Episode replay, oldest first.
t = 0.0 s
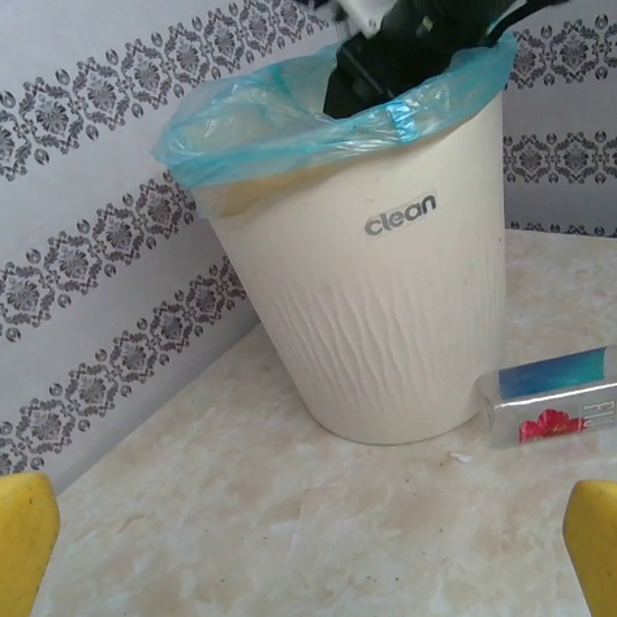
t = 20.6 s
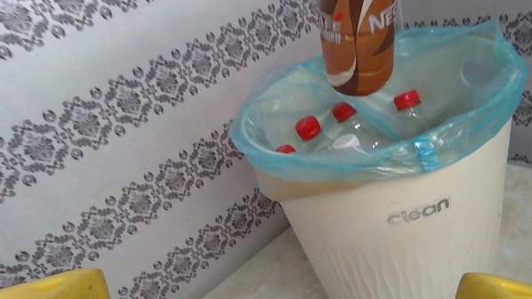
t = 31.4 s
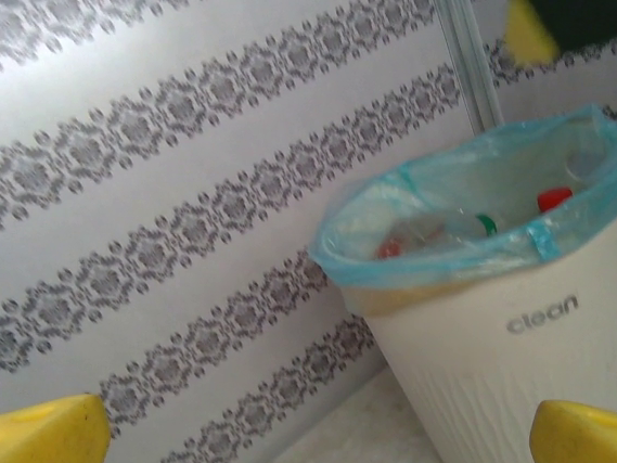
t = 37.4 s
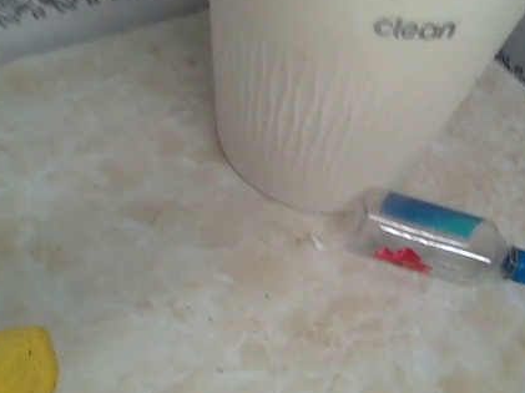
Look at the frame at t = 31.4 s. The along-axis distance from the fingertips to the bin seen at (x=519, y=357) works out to 174 mm.
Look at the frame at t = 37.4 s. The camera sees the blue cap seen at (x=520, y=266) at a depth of 425 mm.
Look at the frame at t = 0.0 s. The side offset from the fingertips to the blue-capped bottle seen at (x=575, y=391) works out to 206 mm to the right.
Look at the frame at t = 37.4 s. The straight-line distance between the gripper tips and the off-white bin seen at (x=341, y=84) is 248 mm.
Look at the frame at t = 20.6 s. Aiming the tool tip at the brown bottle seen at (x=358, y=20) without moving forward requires 54 mm to the right and 53 mm up.
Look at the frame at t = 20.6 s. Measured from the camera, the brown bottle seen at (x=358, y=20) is 249 mm away.
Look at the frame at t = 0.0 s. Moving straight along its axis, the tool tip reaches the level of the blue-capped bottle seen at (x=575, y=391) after 261 mm.
